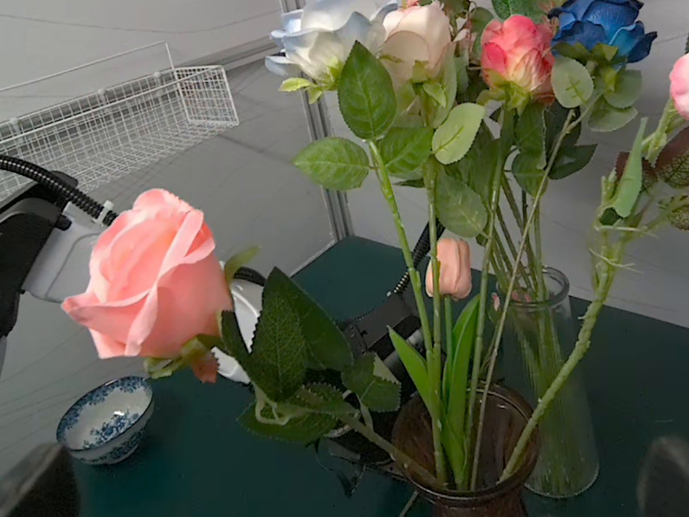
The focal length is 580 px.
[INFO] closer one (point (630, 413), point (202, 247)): point (202, 247)
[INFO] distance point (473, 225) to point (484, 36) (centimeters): 15.1
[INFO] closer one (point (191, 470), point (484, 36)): point (484, 36)
